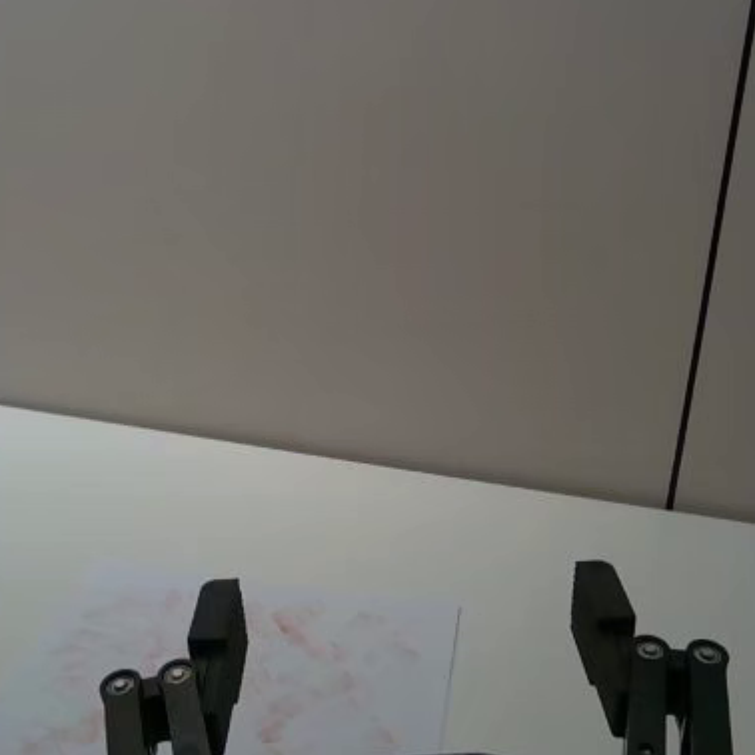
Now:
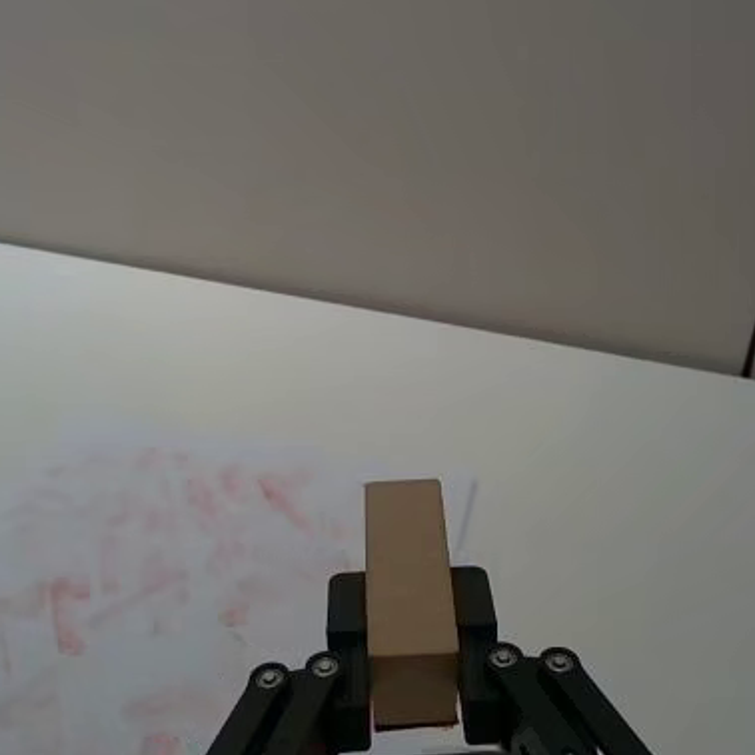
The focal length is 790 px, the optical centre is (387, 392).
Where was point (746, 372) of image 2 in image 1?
[669, 505]
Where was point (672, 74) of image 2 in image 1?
[594, 273]
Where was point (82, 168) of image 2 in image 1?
[88, 340]
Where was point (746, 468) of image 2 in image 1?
[678, 587]
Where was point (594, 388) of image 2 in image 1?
[547, 524]
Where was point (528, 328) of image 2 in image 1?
[486, 473]
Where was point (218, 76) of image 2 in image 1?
[220, 267]
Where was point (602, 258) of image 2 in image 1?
[546, 414]
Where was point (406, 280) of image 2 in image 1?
[380, 434]
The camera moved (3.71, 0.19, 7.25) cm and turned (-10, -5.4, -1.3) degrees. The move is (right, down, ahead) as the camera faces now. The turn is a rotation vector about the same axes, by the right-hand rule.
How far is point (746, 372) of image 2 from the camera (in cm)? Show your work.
In image 1: (669, 505)
Lens distortion: small
With the camera's turn undone = (669, 505) rotated by (10, 5.4, 1.3) degrees = (752, 375)
Shift in x = 752 - 746 = 6 px, too small to triangulate
Depth by eye ~ 43.6 cm
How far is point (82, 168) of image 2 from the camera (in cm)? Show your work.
In image 1: (88, 340)
Lens distortion: small
With the camera's turn undone = (88, 340) rotated by (10, 5.4, 1.3) degrees = (166, 196)
Shift in x = 166 - 82 = 84 px
Pixels from centre = 166 - 387 = -221 px
Depth = (focal length * move right - pixels from centre * move ahead) / shift = (790 * 3.71 - (-221) * 7.25) / 84 = (2930.9 - (-1602.25)) / 84 = 4533.15 / 84 = 54.0 cm
